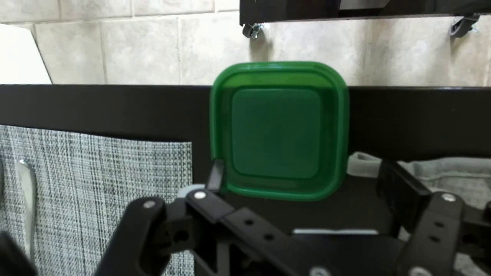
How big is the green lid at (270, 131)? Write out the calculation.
True size ≈ 8.8 cm
Edges: (210, 131), (347, 131)
Apparent size = 347 − 210 = 137 px
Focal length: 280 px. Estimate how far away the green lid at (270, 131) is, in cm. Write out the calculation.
Depth = focal length × true size / apparent size = 280 × 8.8 / 137 = 18.0 cm
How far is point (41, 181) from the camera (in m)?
0.239
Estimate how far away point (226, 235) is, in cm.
9.1
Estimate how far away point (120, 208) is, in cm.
22.2
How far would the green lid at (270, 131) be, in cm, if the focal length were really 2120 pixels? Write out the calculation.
Depth = focal length × true size / apparent size = 2120 × 8.8 / 137 = 136.2 cm
